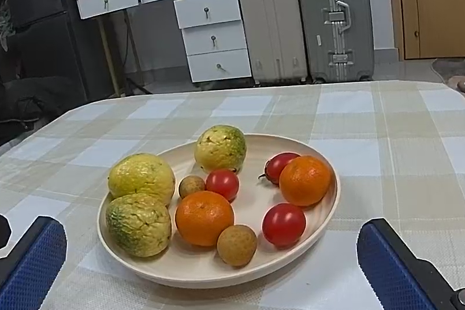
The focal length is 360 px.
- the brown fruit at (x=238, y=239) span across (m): 0.026
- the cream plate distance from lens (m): 0.240
